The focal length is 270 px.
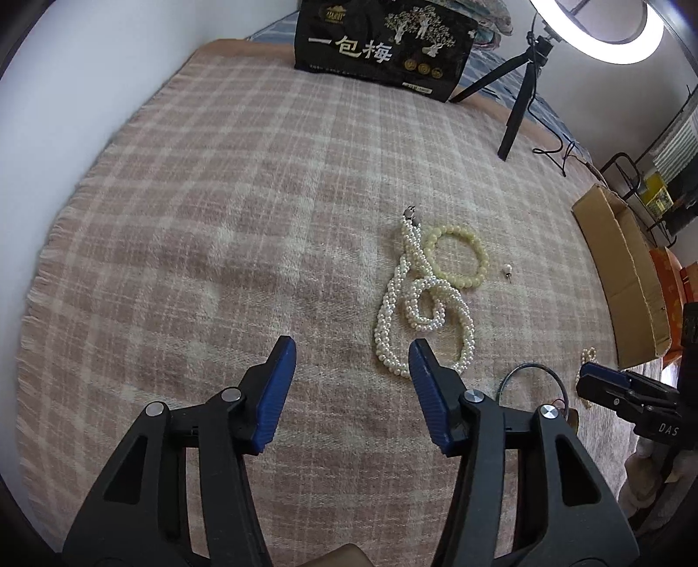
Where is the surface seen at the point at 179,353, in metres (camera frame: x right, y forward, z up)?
(-0.100, 0.130, -0.046)

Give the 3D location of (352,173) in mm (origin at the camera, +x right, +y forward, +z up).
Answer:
(2, 212, 84)

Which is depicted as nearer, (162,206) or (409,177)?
(162,206)

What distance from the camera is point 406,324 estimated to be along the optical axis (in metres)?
0.17

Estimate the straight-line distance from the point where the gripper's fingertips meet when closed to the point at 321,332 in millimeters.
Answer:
29

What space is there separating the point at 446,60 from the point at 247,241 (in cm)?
35.6

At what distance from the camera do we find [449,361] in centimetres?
16.4

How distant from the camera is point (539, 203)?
271 mm

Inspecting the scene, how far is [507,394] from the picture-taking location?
0.16 m

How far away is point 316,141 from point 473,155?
0.19 meters

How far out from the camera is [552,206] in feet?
0.92

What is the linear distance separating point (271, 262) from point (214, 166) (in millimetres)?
103

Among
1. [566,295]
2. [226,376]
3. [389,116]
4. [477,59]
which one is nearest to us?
[226,376]

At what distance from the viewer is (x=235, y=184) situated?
0.18 m

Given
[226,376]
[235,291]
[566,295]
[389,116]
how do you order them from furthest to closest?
[389,116] > [566,295] > [235,291] > [226,376]

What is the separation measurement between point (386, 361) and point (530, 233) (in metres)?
0.21

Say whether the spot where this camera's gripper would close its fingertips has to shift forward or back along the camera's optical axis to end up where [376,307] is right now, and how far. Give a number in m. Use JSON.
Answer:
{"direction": "forward", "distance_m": 0.038}

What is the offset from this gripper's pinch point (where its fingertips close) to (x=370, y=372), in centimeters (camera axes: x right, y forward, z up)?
(1.2, 2.1, -2.2)

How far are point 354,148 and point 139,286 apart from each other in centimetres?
20.9

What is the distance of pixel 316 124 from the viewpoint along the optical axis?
0.23 meters

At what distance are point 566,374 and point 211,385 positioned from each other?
286 mm

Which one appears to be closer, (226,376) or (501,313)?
(226,376)

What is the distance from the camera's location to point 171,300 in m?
0.14

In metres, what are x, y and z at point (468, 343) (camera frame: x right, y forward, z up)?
(0.082, 0.169, -0.047)

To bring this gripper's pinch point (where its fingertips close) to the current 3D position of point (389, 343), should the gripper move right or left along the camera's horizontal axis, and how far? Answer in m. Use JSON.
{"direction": "right", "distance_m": 0.025}

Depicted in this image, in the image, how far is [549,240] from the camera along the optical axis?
245 mm

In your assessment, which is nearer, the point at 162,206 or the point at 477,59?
the point at 162,206
